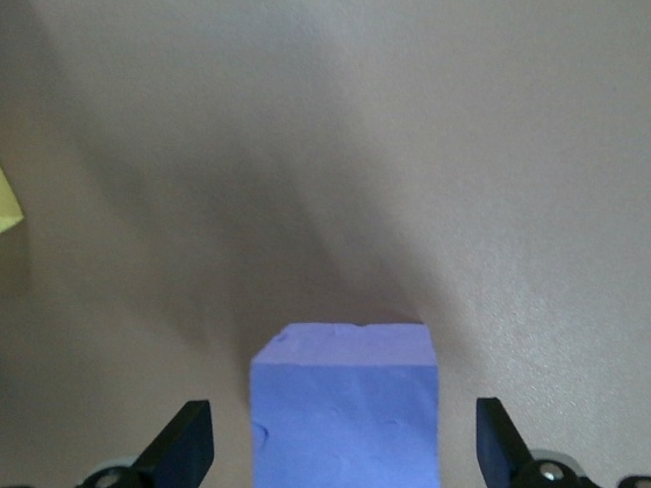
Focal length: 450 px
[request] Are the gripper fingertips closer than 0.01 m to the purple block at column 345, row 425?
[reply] No
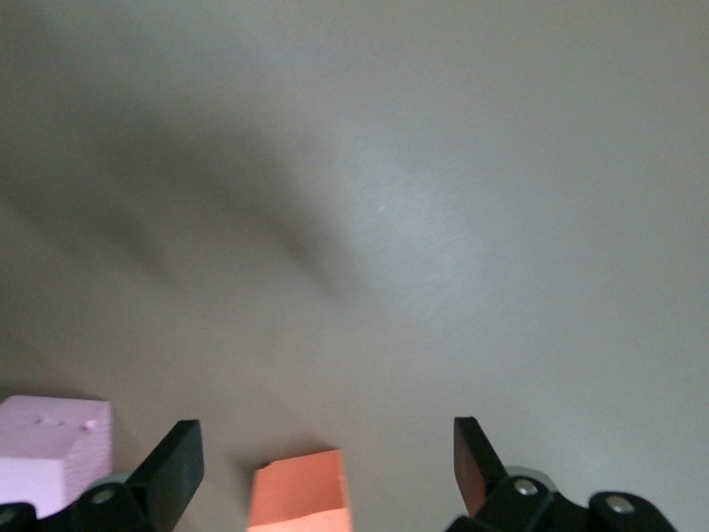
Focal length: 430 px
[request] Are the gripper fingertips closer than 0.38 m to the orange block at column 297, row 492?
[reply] Yes
